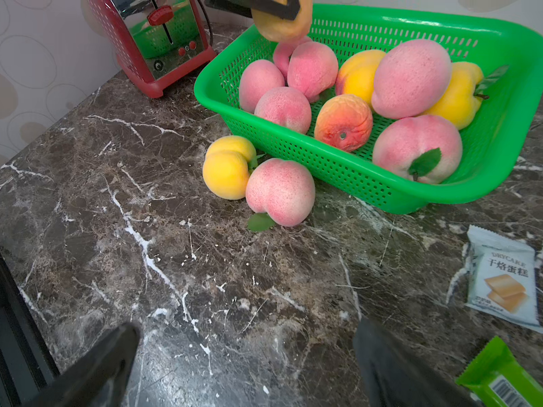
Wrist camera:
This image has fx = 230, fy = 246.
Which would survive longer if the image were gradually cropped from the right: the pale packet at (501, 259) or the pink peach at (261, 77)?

The pink peach.

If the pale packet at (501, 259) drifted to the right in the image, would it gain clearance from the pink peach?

Yes.

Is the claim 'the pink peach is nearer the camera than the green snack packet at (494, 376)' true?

No.

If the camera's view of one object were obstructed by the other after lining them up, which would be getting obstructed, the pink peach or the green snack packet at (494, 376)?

The pink peach.

